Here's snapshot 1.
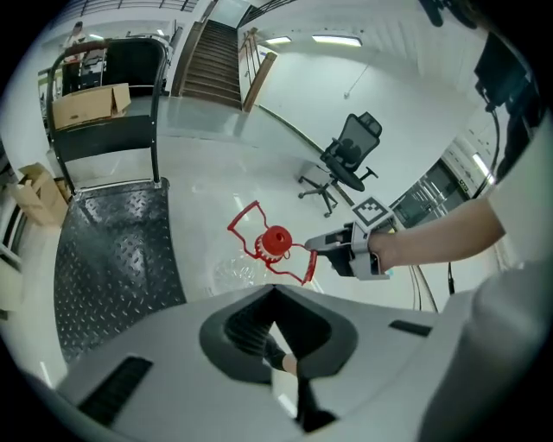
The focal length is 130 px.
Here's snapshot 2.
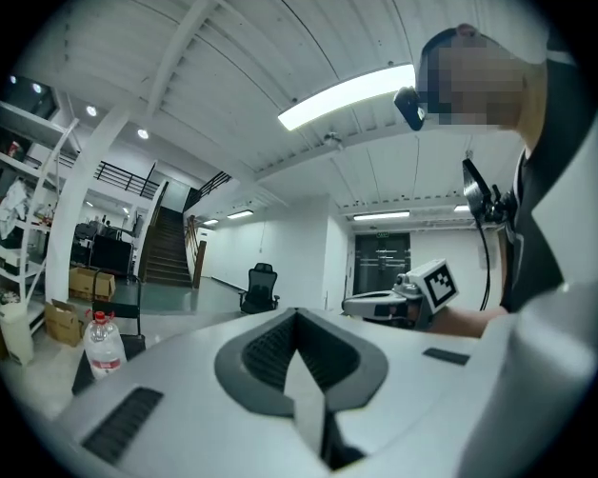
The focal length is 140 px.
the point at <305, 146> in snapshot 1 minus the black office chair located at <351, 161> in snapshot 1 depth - 87.6 centimetres.
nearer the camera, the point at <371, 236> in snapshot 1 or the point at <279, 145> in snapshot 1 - The point at <371, 236> in snapshot 1.
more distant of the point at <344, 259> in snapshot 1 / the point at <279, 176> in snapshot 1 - The point at <279, 176> in snapshot 1.
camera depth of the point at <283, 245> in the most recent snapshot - 348.7 centimetres.
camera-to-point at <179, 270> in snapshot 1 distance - 55.7 centimetres.
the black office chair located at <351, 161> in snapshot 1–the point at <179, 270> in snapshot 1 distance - 194.6 centimetres.
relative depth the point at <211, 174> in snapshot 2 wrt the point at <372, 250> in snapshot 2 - 186.5 centimetres.
